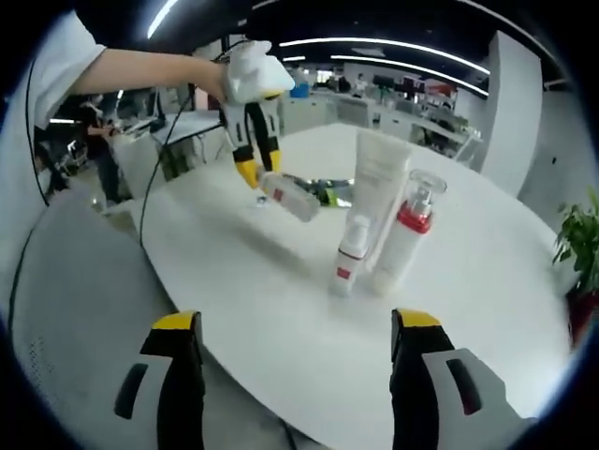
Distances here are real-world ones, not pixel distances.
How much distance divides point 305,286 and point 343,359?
11.1 cm

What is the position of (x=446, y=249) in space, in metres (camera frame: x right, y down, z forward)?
(0.295, 0.046, 0.304)

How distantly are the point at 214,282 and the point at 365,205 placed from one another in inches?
8.80

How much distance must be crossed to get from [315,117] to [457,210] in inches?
96.10

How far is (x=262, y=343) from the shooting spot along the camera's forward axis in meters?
0.197

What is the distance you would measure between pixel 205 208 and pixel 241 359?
31.7 centimetres

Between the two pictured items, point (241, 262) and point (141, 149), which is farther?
point (141, 149)

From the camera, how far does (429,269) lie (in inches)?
10.71

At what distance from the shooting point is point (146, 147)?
128.7 cm

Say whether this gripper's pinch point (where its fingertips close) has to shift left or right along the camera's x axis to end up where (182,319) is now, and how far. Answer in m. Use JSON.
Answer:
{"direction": "left", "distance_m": 0.075}

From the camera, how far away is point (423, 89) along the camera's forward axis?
118.30 inches

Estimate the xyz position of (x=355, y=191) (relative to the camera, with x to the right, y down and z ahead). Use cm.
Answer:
(6.7, -3.9, 21.5)

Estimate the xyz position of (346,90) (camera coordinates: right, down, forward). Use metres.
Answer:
(1.282, -3.418, 4.043)

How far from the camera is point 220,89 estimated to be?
201 millimetres

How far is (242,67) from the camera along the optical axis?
15.8 cm

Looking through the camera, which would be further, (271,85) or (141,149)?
(141,149)

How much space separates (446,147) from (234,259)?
3.400 meters

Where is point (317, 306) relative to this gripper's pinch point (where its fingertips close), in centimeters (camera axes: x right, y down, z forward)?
(1.6, 4.6, 10.9)

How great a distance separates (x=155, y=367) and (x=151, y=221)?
42.0 centimetres

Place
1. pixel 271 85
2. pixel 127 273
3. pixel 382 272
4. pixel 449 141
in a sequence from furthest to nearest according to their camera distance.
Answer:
pixel 449 141 > pixel 127 273 > pixel 382 272 > pixel 271 85

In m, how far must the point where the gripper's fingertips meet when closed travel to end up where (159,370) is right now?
0.103

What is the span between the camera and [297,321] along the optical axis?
221mm

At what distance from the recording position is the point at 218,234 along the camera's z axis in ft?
1.101

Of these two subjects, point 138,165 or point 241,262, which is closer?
point 241,262

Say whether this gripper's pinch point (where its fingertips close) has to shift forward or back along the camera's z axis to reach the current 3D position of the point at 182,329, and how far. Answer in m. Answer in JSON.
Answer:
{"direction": "back", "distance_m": 0.048}

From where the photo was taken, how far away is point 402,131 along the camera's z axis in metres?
1.881

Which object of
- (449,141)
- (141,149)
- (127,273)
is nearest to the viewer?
(127,273)
